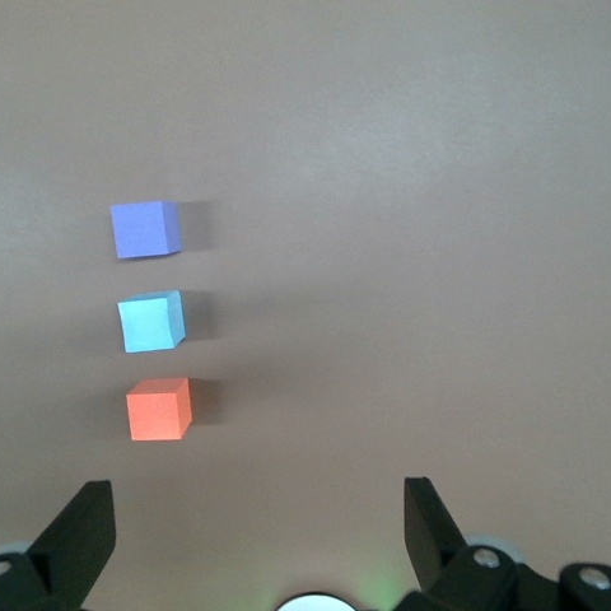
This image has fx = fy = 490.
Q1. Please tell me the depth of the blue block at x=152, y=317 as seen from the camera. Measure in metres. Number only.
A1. 0.569

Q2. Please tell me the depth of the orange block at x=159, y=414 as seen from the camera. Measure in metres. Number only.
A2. 0.605

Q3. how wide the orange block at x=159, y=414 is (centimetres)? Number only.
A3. 7.5

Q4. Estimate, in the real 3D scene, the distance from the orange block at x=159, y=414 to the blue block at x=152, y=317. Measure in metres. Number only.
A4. 0.125

